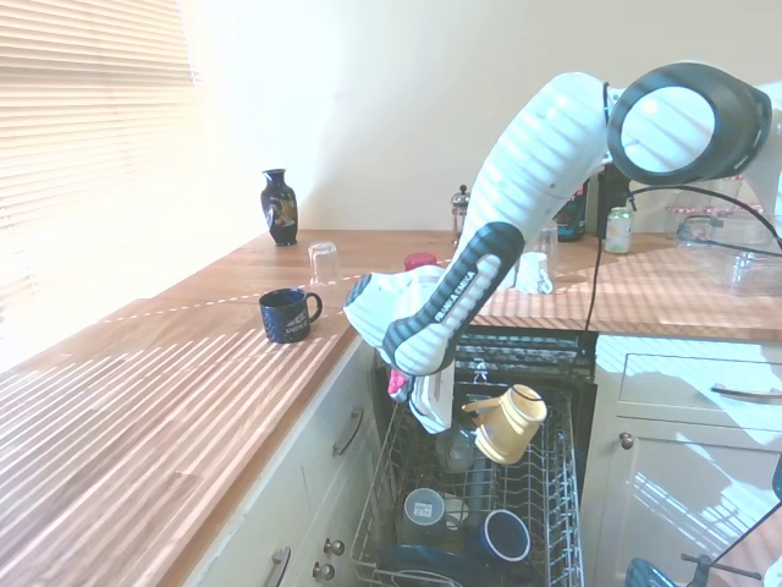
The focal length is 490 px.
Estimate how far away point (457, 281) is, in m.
0.599
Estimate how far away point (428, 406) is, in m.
0.763
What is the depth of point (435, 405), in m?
0.780
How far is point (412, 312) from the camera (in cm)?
66.1
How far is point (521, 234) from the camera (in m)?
0.577
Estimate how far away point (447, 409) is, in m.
0.807
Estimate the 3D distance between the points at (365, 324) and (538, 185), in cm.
33.0
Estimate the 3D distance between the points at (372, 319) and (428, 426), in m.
0.197
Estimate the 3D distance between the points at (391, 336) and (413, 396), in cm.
15.1
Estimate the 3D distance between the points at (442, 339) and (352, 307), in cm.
16.9
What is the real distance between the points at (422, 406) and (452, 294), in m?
0.239
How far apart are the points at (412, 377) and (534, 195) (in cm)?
36.1
